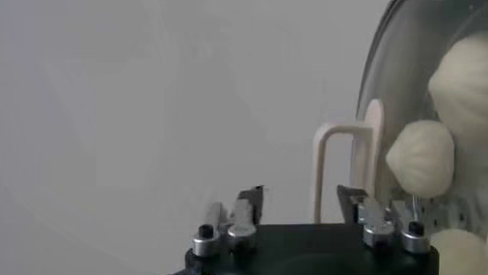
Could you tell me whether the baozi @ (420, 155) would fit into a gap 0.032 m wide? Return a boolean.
false

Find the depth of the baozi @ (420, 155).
approx. 0.288 m

